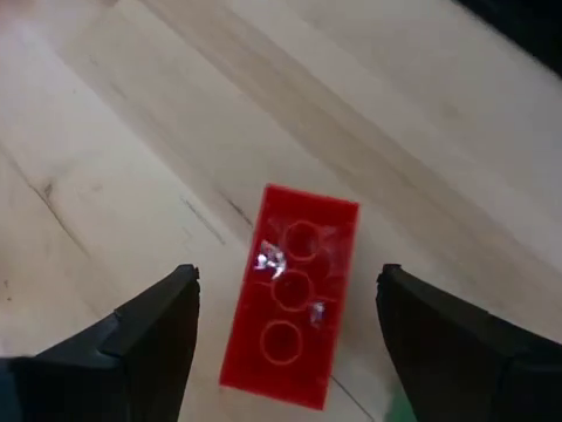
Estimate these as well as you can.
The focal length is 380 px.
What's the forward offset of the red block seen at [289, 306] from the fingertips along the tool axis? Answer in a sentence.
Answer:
The along-axis distance from the fingertips to the red block seen at [289, 306] works out to 0.5 centimeters.
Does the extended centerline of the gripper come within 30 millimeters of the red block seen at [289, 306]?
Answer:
Yes
